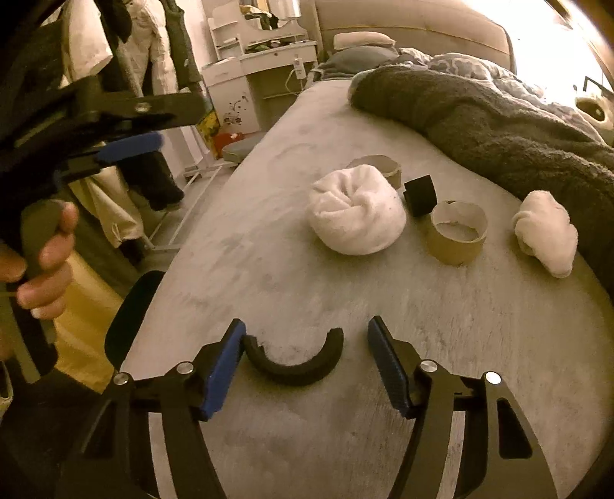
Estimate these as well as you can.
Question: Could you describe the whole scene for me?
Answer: A dark gripper with two jaws is held over a bed in a bedroom, with a black curved object lying between the jaws. Farther up the bed are two white bundled cloths, two cardboard-coloured rings and a small black block, beside a thick grey blanket. Hanging clothes and a white desk are in the background, and a hand holding a dark device is on the left.

Question: Find the depth of the grey bed sheet seen at x=345, y=306.
Answer: 13.2cm, roughly.

Question: Can you tell me whether the spot at pixel x=258, y=195 or the white balled sock seen at x=357, y=215 is closer to the camera?
Answer: That's the white balled sock seen at x=357, y=215.

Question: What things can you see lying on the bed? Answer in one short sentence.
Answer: There are a black curved object, two white bundled cloths, two brownish rings, a small black block, a grey blanket, patterned bedding and pillows.

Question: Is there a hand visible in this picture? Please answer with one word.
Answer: Yes

Question: Please identify which of the spot at pixel x=207, y=190 and the spot at pixel x=272, y=338 is nearest the camera.
Answer: The spot at pixel x=272, y=338 is closer to the camera.

